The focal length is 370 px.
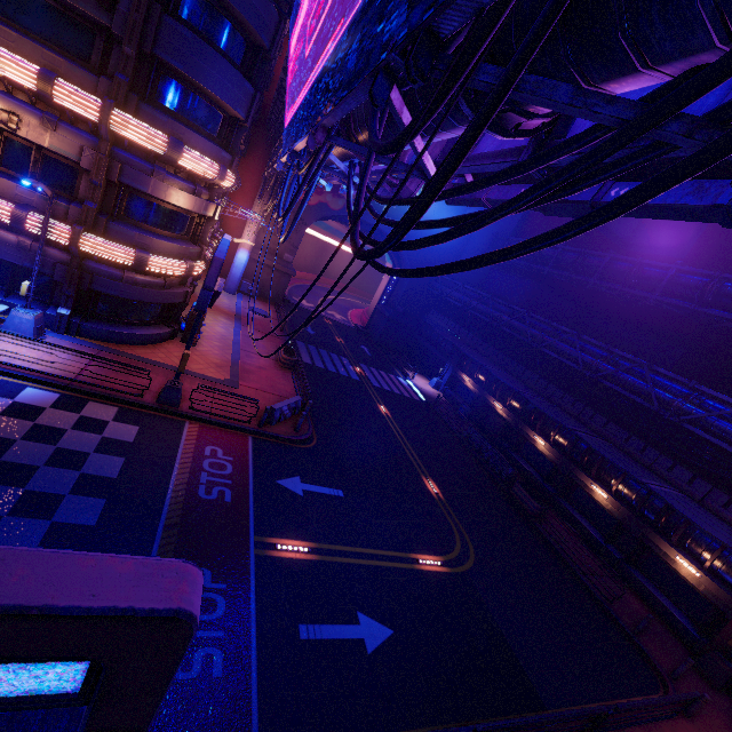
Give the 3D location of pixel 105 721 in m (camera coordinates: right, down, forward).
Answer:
(-1.20, 1.64, 1.69)

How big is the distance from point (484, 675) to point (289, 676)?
6057 millimetres

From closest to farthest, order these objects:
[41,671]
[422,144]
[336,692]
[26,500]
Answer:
[41,671] → [422,144] → [336,692] → [26,500]

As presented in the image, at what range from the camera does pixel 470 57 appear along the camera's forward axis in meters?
2.71

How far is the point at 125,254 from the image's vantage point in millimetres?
15242

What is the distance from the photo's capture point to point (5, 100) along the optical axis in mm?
12750

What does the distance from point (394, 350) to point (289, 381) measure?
24.7m

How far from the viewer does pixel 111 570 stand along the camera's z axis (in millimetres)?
1577

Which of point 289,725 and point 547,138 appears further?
point 289,725

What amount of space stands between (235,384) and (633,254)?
40.3 m

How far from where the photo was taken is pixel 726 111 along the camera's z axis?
7.64 ft

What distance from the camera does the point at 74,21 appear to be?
42.5 feet

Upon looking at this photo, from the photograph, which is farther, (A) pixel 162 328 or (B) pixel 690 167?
(A) pixel 162 328

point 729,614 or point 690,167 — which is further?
point 729,614

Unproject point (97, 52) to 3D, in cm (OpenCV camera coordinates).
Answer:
(-974, -1141, 1330)

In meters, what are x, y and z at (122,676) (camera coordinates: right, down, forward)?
(-1.06, 1.36, 1.60)

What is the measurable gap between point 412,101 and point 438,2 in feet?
8.57

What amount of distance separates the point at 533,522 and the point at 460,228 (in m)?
21.5

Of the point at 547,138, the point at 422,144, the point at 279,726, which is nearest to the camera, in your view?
the point at 547,138

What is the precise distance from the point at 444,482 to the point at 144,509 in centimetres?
1496

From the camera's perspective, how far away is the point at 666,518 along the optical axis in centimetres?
1891

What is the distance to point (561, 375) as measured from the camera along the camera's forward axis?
2764 cm

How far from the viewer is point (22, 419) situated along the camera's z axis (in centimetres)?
1134
